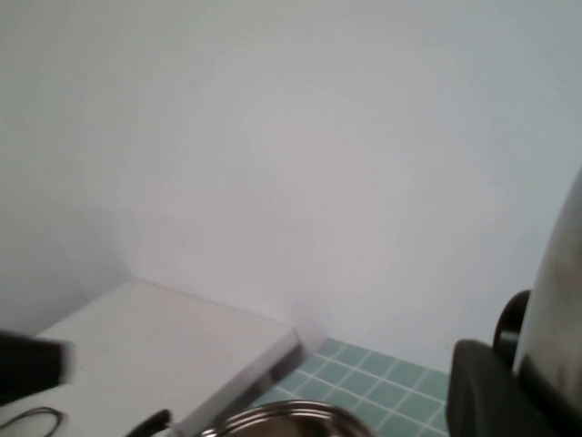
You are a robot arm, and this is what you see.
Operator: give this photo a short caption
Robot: wrist camera view of a tiled surface by a pale wall
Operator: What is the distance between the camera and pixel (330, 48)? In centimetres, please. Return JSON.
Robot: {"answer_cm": 57.8}
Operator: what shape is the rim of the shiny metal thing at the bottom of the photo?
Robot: it's round, with a curved rim that's partly cut off by the photo's edge.
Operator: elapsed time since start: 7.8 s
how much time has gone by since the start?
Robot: 7.8 seconds have gone by since the start.
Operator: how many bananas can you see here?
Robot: none
